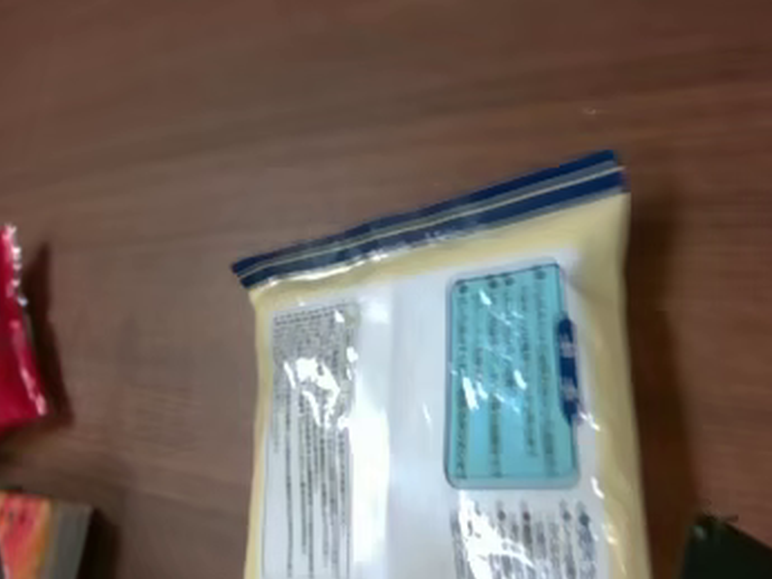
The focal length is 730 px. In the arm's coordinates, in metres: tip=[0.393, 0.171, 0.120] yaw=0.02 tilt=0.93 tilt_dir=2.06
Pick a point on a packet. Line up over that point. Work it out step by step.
Packet: pixel (446, 553)
Spot straight below the gripper: (549, 556)
Offset right in the image: about -0.027 m
Offset up in the image: about 0.002 m
Image right, in the arm's axes = (cos(yaw), sin(yaw)) = (cos(0.02), sin(0.02)) = (1.000, 0.020)
Image up, in the arm's axes = (-sin(yaw), cos(yaw)) = (-0.020, 1.000)
Move = offset right * image right + offset up * image up = -0.027 * (1.000, 0.020) + 0.002 * (-0.020, 1.000) = (-0.027, 0.001) m
Target = tip + move = (0.393, 0.171) + (-0.027, 0.001) = (0.366, 0.172) m
Distance to move = sqrt((-0.027)^2 + 0.001^2) = 0.027 m
Lined up before the move (within 0.02 m)? 0.027 >= 0.02, so no
